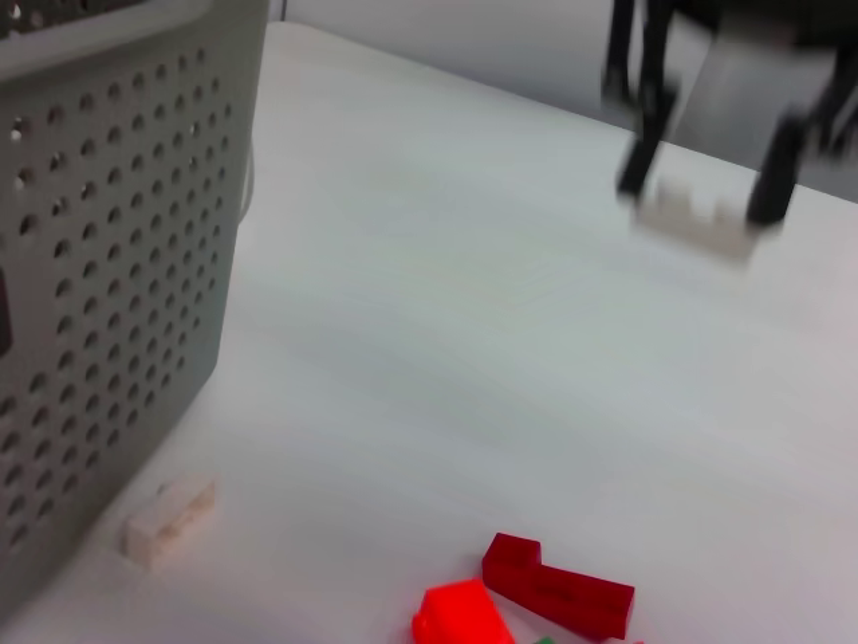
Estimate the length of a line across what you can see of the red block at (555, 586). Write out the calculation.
Actual span ≈ 4.9 cm
Endpoints: (486, 554), (628, 621)
Apparent span = √((628 - 486)² + (621 - 554)²) = 157 px
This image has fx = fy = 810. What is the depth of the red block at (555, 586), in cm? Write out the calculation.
Distance = focal length · actual span / apparent span = 810 · 4.9 / 157 = 25.3 cm
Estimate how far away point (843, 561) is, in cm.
32.5
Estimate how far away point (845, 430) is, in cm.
40.6
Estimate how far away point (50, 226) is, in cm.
17.5
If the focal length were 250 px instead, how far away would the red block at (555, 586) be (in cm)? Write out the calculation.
Distance = focal length · actual span / apparent span = 250 · 4.9 / 157 = 7.8 cm
